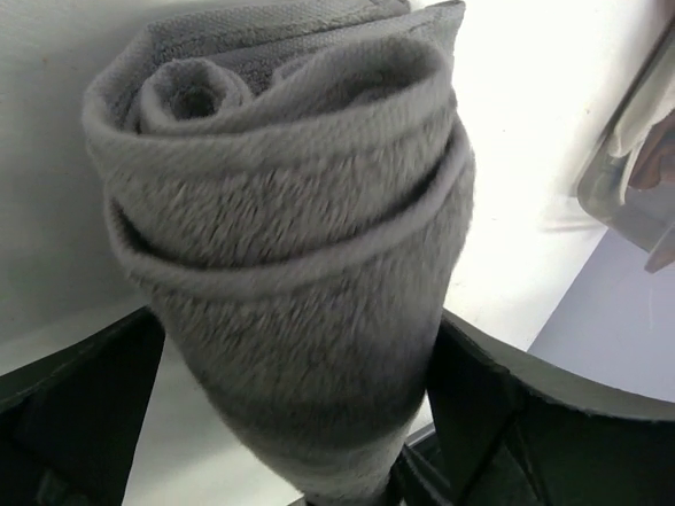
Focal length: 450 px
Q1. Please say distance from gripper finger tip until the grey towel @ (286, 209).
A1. 0.075 m

